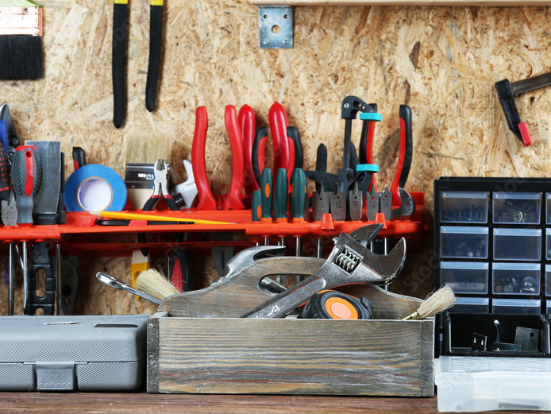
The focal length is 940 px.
Q1. Is it the white plastic container seen at (525, 384) or the spot at pixel (463, 21) that's farther from the camera?
A1. The spot at pixel (463, 21)

Q2. Is it the spot at pixel (57, 224) or the spot at pixel (361, 248) that's farther from the camera?
A2. The spot at pixel (57, 224)

Q3. Is it the spot at pixel (308, 107) or the wooden crate seen at (290, 357) that's farther from the camera?
A3. The spot at pixel (308, 107)

Q4. If I'm looking through this camera, how far away is the gray plastic toolbox seen at (60, 353)?
A4. Roughly 99.9 cm

Q5. Tell me the distance between the wooden crate seen at (290, 357) and the gray plastic toolbox seen at (60, 353).
A5. Roughly 24.5 cm

